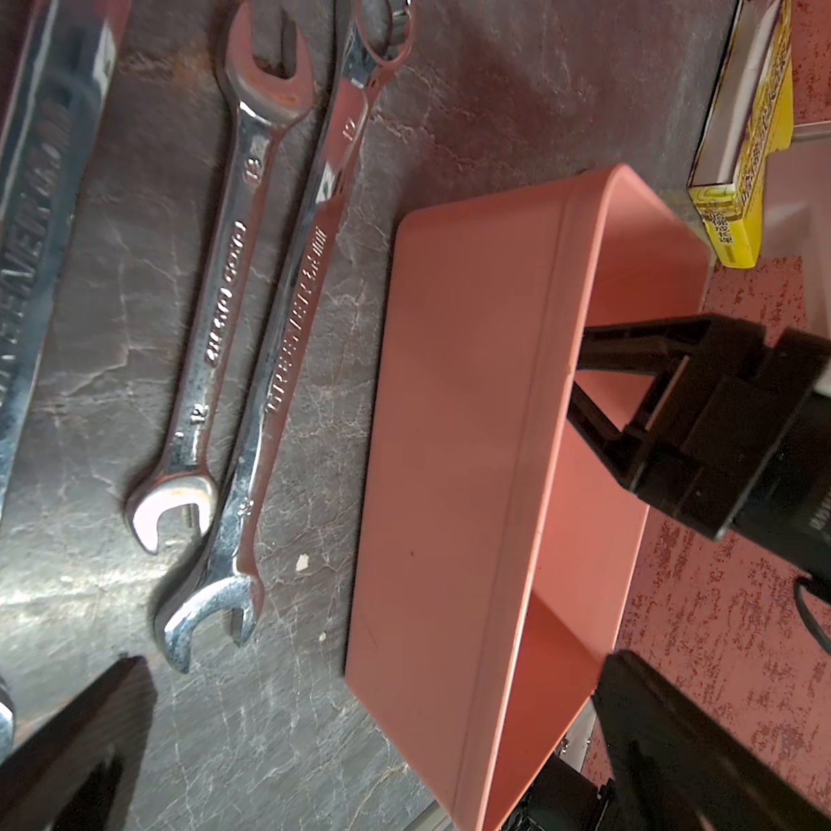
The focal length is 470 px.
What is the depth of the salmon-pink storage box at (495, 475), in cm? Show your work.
Real span ≈ 21.5 cm
Edge pixels: (420, 776), (571, 178)
Apparent span = √((571 − 420)² + (776 − 178)²) = 617 px
Depth = focal length × real span ÷ apparent span = 470 × 21.5 ÷ 617 = 16.4 cm
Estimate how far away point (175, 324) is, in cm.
13.7
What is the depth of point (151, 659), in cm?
15.7
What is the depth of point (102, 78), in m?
0.11
